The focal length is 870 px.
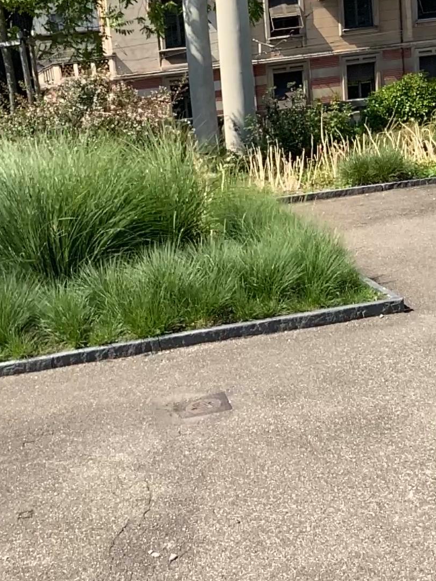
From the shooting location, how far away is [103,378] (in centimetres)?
494

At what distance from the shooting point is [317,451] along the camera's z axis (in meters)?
3.57

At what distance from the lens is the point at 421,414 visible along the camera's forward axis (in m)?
3.81

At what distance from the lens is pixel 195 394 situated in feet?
14.5

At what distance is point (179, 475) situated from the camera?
11.5ft

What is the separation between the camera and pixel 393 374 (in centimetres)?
435

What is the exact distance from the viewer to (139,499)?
3.32 m

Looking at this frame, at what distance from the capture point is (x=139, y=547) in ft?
9.73
